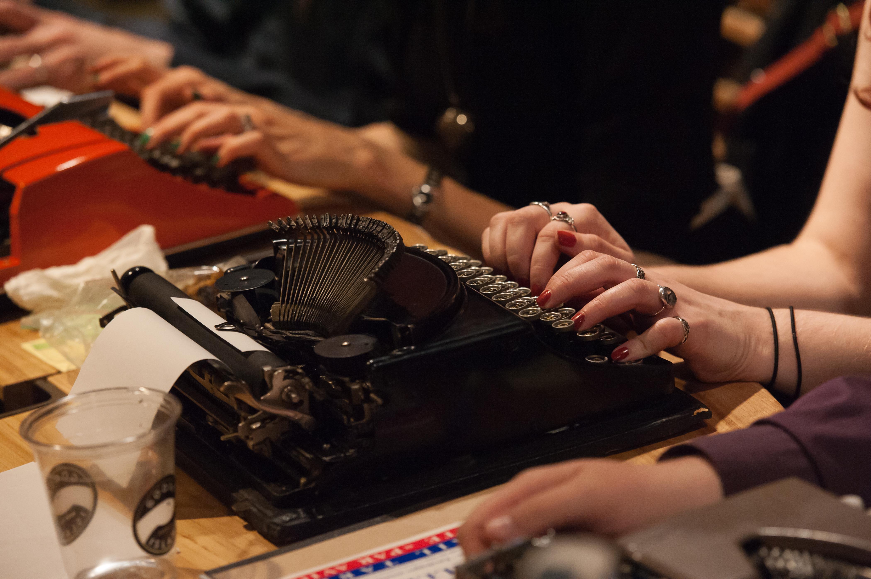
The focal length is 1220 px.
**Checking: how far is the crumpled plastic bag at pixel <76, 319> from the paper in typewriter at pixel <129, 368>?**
About 21.6 cm.

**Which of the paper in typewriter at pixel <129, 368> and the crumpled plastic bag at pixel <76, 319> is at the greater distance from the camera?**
The crumpled plastic bag.

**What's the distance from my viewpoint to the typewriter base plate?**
About 68.6 cm.

